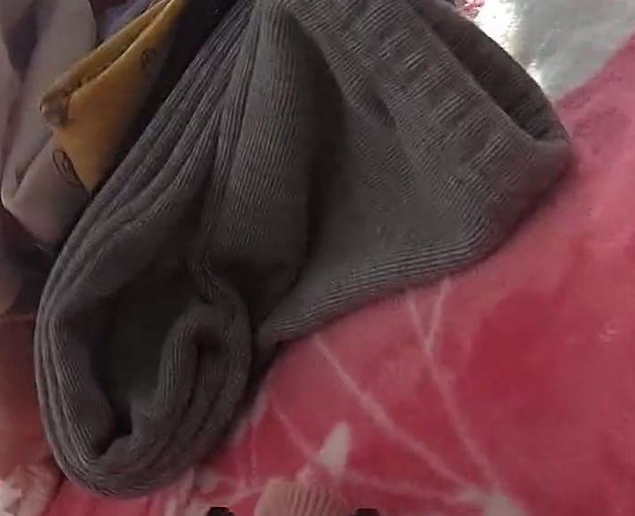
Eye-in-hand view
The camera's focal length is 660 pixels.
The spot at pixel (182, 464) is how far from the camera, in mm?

Roughly 215 mm.

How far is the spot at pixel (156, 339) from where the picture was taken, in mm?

Close to 225 mm.

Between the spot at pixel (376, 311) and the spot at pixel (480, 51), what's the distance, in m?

roughly 0.08 m

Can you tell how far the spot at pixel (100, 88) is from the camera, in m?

Close to 0.21 m.

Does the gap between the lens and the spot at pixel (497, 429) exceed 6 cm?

Yes.

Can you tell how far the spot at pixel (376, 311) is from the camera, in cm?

About 20 cm.

